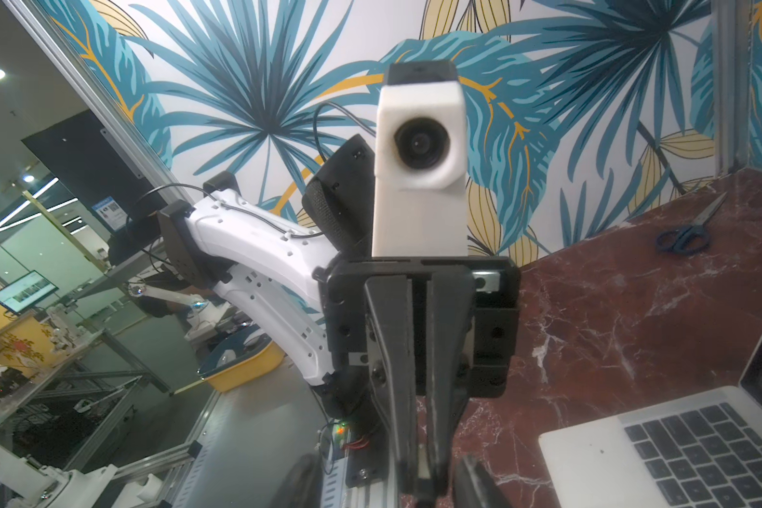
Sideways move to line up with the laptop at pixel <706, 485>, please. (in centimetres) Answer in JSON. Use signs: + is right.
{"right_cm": 30}
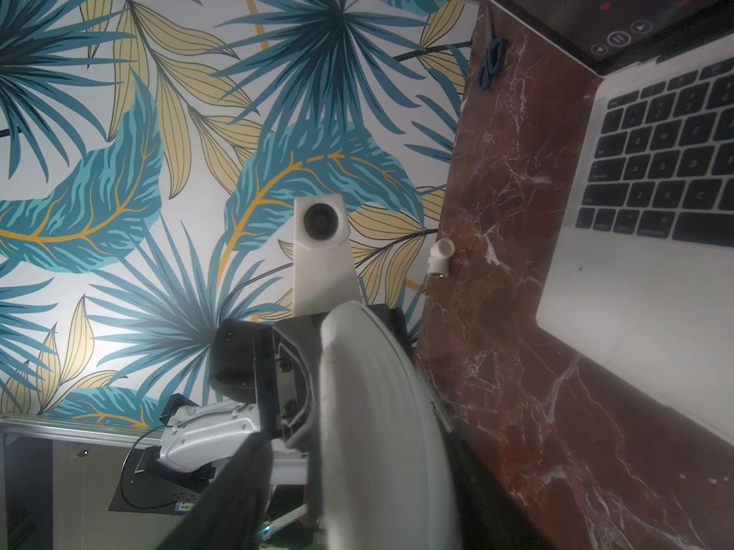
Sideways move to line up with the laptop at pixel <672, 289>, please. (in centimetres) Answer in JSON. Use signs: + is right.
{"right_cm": 20}
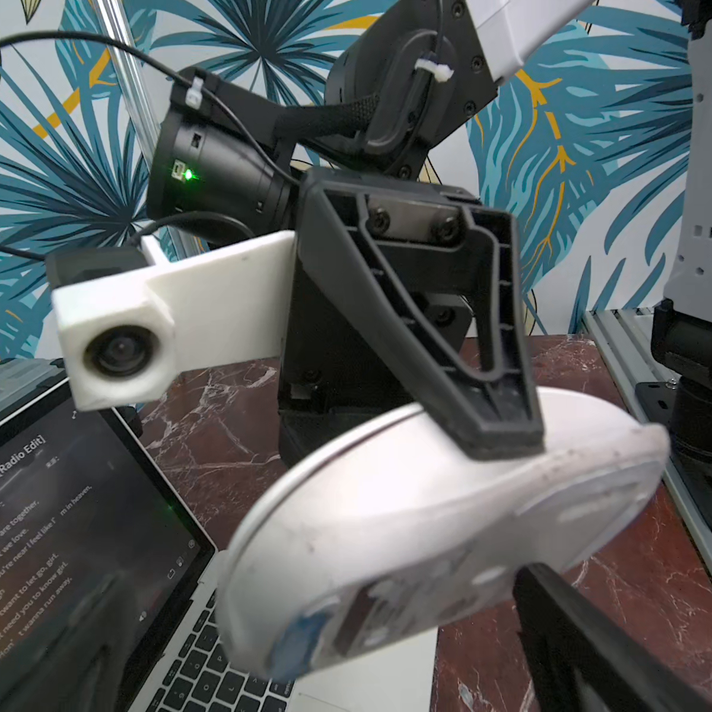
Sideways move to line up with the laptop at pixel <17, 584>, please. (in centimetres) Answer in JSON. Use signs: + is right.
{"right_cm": -20}
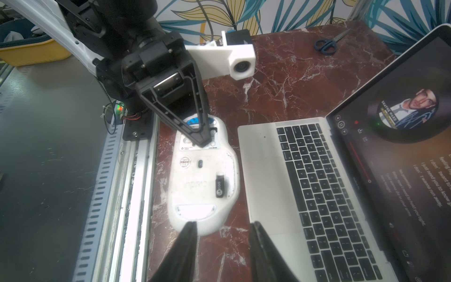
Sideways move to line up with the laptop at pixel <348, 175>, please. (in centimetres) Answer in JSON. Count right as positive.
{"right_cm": 26}
